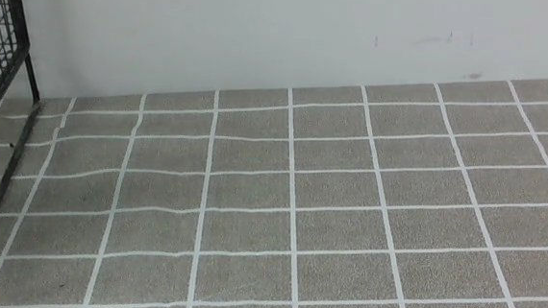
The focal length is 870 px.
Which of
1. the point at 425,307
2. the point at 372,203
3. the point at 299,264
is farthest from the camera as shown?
the point at 372,203

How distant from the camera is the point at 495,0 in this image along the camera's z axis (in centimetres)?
56.7

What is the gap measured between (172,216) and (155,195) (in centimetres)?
2.4

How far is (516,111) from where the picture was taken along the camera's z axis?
0.552m

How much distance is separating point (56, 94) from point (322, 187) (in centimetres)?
21.9

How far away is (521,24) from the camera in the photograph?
575 mm

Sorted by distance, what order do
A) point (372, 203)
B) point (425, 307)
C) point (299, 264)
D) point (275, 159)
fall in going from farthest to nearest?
point (275, 159)
point (372, 203)
point (299, 264)
point (425, 307)

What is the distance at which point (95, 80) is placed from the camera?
59.5cm

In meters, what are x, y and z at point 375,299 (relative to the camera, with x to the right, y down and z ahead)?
(0.047, 0.067, 0.395)

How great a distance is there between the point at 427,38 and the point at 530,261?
20.7cm

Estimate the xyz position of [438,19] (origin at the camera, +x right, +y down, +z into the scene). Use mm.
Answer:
(106, -86, 574)

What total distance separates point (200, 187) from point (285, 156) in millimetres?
58

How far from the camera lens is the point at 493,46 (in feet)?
1.914

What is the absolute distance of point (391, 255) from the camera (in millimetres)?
426

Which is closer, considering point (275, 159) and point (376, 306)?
point (376, 306)

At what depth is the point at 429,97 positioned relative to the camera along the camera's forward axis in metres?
0.576

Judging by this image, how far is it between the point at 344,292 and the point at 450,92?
22.4 centimetres

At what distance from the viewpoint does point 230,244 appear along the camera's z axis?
0.438 m

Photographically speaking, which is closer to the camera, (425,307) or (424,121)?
(425,307)

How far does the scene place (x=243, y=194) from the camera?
0.480 metres

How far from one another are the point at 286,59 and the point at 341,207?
155 millimetres

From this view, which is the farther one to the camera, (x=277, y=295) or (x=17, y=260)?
(x=17, y=260)

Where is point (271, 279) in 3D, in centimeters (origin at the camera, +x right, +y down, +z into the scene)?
(-0.1, 6.0, 41.1)
